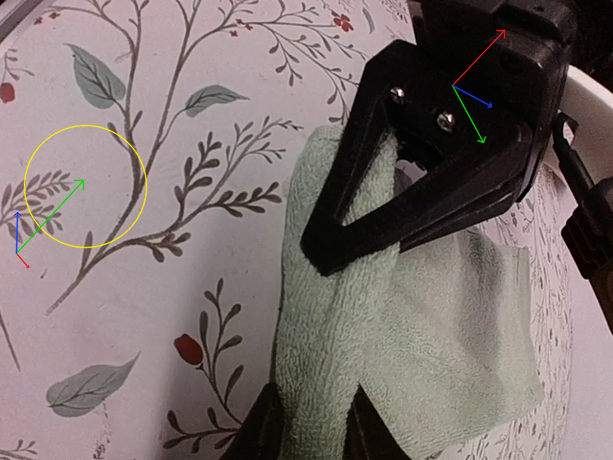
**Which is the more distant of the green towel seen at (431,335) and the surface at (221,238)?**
the green towel seen at (431,335)

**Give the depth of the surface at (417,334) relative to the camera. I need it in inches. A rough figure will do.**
6 in

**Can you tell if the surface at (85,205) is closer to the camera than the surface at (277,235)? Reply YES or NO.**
YES

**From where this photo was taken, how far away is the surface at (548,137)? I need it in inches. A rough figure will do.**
4 in

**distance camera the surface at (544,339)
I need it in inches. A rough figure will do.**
12 in

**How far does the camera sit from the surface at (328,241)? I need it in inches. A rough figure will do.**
4 in

